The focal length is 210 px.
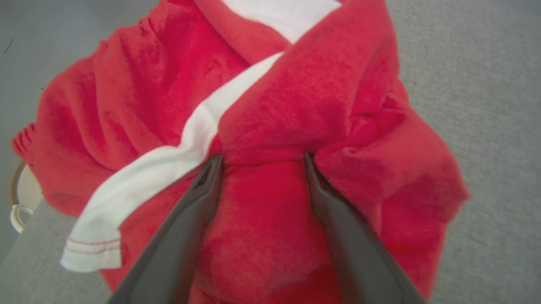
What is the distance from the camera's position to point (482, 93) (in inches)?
3.76

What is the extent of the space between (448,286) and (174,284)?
94 mm

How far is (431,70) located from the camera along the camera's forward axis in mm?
104

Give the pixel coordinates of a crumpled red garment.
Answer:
[317, 92]

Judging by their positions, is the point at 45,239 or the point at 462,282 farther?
the point at 45,239

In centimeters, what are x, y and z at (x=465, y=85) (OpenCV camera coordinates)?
(9.7, -3.1, 9.8)

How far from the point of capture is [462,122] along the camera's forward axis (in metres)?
0.092

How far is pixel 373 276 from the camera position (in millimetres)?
53

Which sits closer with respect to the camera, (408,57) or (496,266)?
(496,266)

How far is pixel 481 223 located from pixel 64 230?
0.654 feet

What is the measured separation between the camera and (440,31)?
11.4 cm

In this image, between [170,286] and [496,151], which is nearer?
[170,286]

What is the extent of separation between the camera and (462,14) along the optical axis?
0.117 m

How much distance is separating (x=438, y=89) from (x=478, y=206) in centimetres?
5.7

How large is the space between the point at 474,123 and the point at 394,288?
0.290 ft

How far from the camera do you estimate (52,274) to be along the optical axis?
0.329 ft

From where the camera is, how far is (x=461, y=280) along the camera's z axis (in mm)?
72

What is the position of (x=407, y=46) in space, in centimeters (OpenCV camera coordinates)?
(7.6, -5.6, 11.2)
